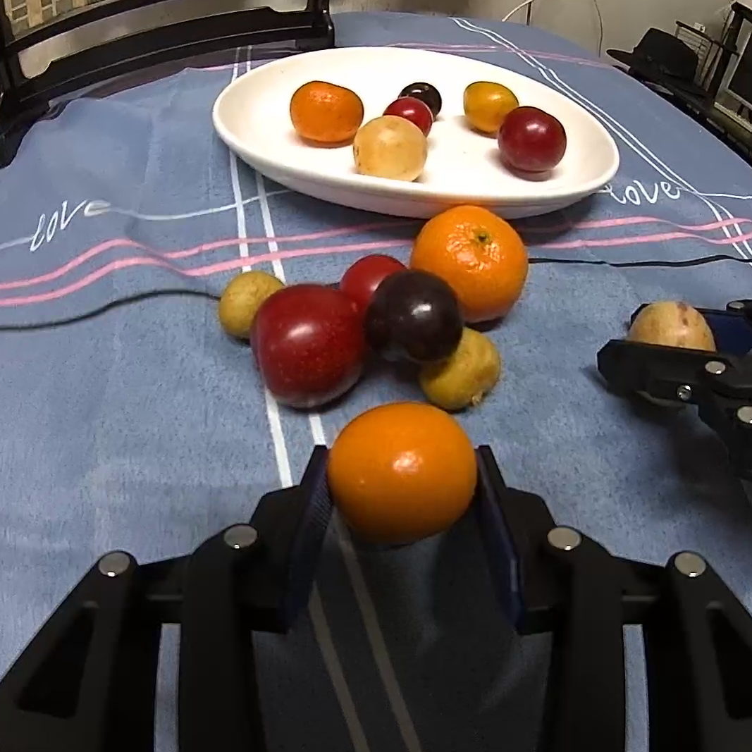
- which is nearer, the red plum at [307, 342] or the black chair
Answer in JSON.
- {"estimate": "red plum"}
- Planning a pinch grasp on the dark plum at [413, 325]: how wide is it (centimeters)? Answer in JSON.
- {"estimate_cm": 2.8}
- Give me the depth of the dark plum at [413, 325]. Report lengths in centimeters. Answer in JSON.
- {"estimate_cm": 11.6}
